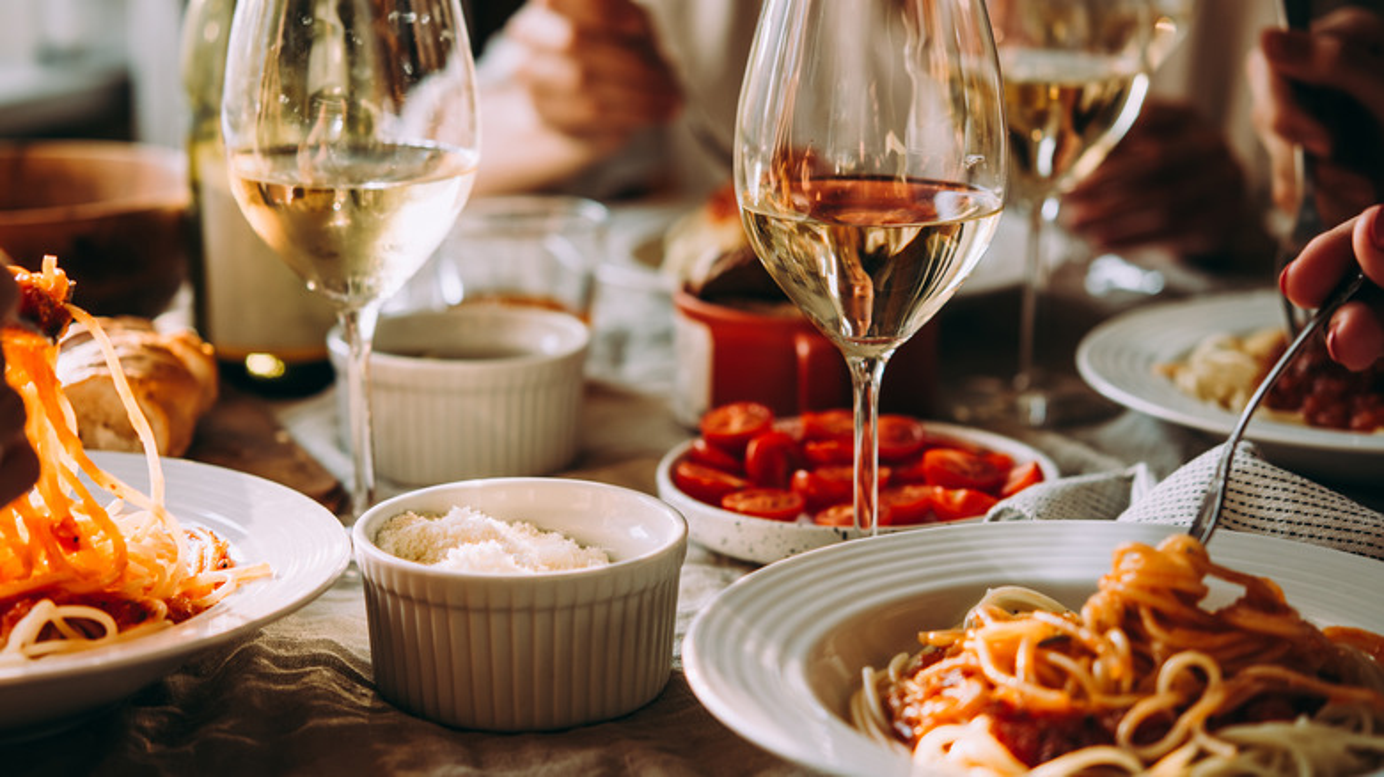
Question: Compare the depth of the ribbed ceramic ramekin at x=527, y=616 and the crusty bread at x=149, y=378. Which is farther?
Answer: The crusty bread

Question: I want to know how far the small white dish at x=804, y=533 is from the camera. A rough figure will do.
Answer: Roughly 31 inches

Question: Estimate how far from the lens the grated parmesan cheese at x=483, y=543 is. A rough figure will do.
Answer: Roughly 27 inches

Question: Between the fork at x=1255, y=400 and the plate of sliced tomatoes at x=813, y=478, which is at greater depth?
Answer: The plate of sliced tomatoes

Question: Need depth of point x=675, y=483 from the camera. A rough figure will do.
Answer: Roughly 34 inches

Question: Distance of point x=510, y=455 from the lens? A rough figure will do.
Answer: Roughly 36 inches

